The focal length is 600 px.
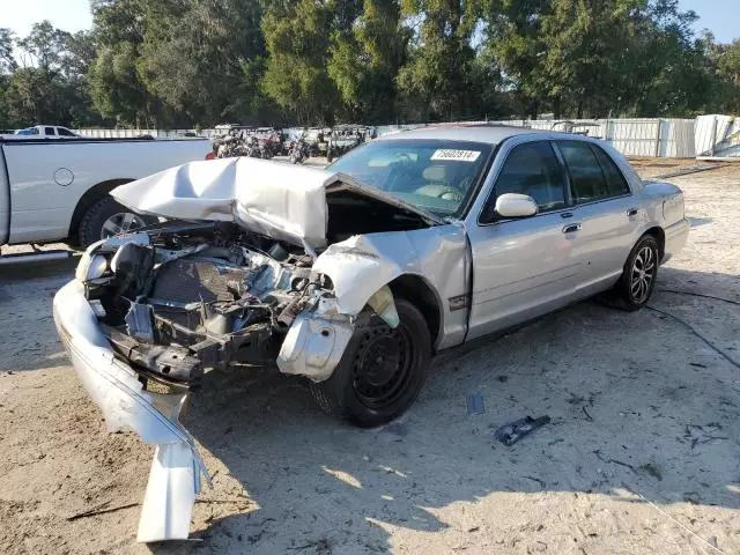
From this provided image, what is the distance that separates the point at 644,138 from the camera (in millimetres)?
24672

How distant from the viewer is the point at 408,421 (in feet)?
12.0

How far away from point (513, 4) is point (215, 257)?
34.8 m

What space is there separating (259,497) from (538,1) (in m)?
37.0

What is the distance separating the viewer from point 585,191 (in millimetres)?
4836

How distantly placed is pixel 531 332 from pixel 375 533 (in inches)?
114

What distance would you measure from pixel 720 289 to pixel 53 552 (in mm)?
6406

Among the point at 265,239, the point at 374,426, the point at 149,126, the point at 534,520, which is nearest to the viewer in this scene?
the point at 534,520

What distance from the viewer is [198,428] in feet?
11.7

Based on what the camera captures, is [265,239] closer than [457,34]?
Yes

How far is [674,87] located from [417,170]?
38369 millimetres

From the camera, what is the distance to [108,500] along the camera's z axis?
9.55ft

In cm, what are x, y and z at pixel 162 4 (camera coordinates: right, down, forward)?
(-2085, -2746, 5994)

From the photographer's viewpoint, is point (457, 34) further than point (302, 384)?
Yes

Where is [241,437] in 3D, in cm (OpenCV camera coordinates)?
(-75, 93, 347)

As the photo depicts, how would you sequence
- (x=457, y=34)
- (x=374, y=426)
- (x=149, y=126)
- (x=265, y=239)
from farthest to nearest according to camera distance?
1. (x=149, y=126)
2. (x=457, y=34)
3. (x=265, y=239)
4. (x=374, y=426)

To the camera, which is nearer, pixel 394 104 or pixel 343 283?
pixel 343 283

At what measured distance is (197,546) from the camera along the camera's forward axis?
2584 mm

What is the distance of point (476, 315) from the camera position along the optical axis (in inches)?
155

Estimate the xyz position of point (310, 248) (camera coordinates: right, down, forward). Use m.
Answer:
(-0.34, -0.17, 3.44)

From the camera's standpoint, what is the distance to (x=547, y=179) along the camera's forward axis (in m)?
4.53

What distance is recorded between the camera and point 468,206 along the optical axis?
3.91 metres

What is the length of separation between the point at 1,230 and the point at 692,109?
137 feet
